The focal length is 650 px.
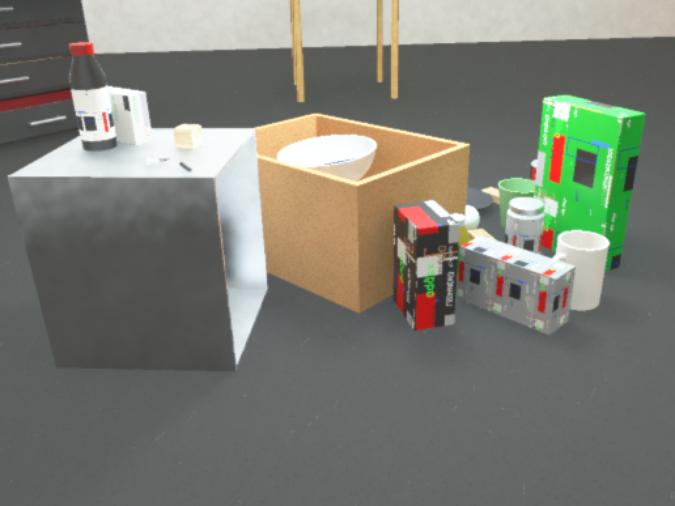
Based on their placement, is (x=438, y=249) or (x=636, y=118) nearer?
(x=438, y=249)

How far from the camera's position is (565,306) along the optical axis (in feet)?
3.26

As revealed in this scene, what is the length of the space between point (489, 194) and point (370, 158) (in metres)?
0.45

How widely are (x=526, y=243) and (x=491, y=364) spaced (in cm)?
33.3

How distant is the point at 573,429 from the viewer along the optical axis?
786 mm

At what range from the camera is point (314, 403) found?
85.2 centimetres

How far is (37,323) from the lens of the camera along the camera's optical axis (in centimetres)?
106.6

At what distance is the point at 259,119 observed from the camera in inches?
92.29

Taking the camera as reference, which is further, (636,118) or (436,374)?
(636,118)

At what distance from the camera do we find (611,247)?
3.786ft

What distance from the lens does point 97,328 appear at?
91.4 cm

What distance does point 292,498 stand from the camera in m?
0.70

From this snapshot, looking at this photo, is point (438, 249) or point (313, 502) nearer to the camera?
point (313, 502)

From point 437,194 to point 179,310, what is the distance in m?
0.49

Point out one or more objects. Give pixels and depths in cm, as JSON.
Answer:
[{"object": "jar", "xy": [525, 224], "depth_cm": 115.7}, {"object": "bottle", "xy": [90, 100], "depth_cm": 89.9}, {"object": "box", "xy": [130, 115], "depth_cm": 93.4}]

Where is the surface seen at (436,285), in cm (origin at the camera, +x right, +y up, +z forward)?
(15.1, -5.0, 98.2)

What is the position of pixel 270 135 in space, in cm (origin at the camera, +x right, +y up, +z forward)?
(-13.7, 24.0, 132.9)

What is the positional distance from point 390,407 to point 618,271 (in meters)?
0.58
